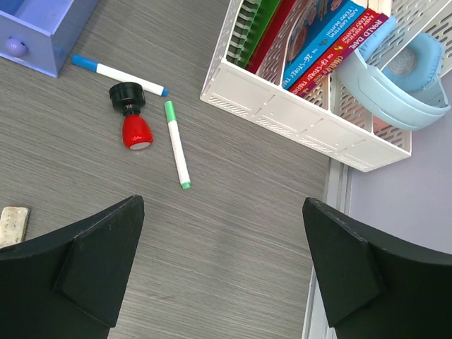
Relative to the beige eraser seen at (15, 217), does the gripper go away from or toward it when sliding slightly left in the camera's view?
1) away from 2) toward
2
Turned upside down, would this picture show the beige eraser seen at (15, 217) on the gripper's right?
1) yes 2) no
1
For someone facing the lens head-on, which arm, right or left, would have to reach across their body to touch the rack seen at (327, 121)?
1) right 2) left
1
